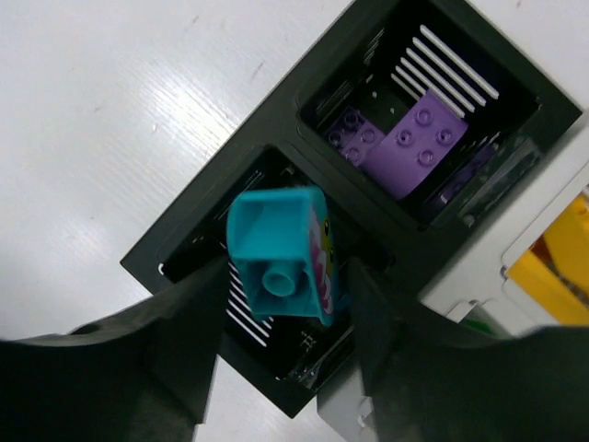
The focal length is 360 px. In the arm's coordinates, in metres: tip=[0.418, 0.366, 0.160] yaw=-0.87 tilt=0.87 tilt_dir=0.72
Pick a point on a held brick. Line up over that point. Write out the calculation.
Held brick: pixel (281, 253)
Going straight down, the gripper lands at: (288, 264)
Gap right in the picture: about -0.001 m
Gap up in the picture: about 0.007 m
Picture right, in the arm's axes = (cos(yaw), sin(yaw)) = (cos(-0.87), sin(-0.87)) = (0.645, -0.764)
Picture up, in the arm's axes = (-sin(yaw), cos(yaw)) = (0.764, 0.645)
Move = gap right * picture right + gap up * picture up = -0.001 * (0.645, -0.764) + 0.007 * (0.764, 0.645) = (0.005, 0.005) m
New position = tip + move = (0.418, 0.366) + (0.005, 0.005) = (0.423, 0.371) m
Distance to move = sqrt(0.005^2 + 0.005^2) = 0.007 m
Lined up already (within 0.02 m)? 0.007 < 0.02, so yes
